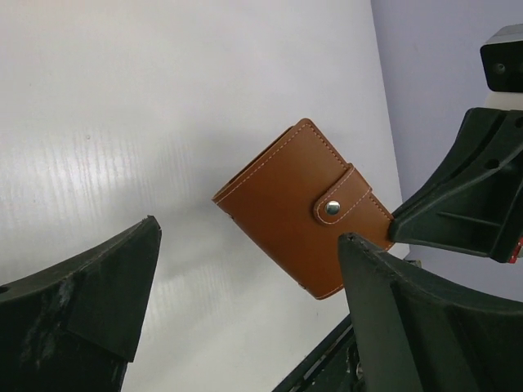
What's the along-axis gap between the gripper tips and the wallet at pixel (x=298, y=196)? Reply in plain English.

4.2 cm or so.

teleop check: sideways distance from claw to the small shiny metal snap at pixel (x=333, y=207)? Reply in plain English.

Best guess: 4.8 cm right.

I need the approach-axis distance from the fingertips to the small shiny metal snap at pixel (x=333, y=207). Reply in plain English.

I'd say 3.9 cm.

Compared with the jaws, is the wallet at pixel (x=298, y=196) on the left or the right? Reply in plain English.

For the wallet at pixel (x=298, y=196), it's right.

